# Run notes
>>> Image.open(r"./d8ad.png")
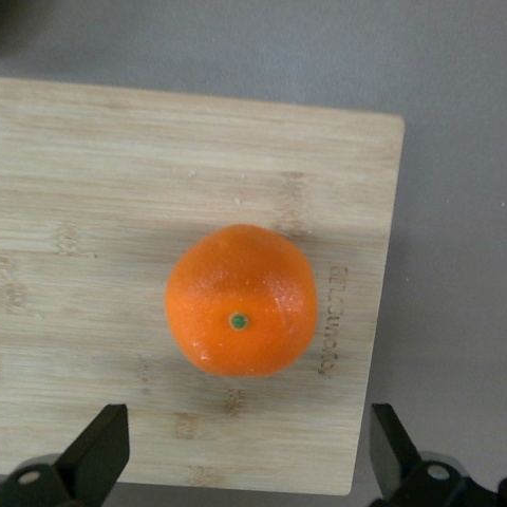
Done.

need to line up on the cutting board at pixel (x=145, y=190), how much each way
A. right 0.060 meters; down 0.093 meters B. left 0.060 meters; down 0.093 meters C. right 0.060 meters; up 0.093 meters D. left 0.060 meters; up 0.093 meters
D
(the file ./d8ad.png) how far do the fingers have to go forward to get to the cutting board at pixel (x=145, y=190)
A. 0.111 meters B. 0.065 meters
B
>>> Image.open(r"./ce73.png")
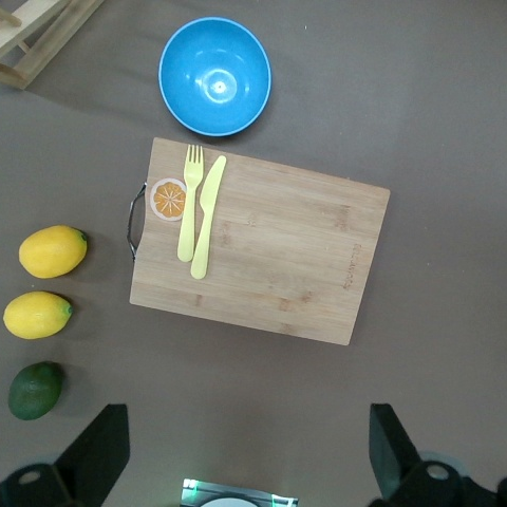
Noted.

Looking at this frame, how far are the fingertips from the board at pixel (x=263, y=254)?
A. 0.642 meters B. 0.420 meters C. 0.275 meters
B
